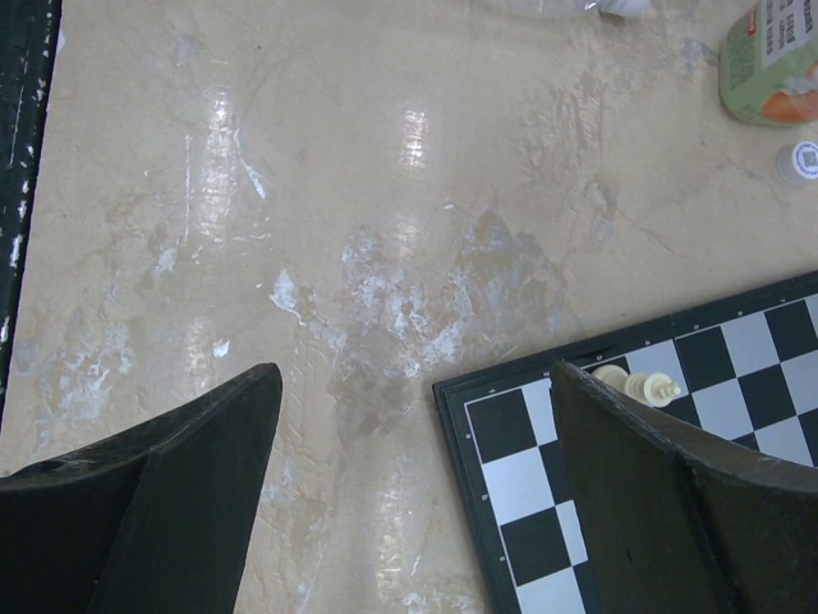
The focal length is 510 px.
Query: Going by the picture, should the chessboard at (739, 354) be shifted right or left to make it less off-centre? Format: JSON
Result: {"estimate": "left"}
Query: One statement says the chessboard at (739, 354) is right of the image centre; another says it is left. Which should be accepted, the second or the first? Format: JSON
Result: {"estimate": "the first"}
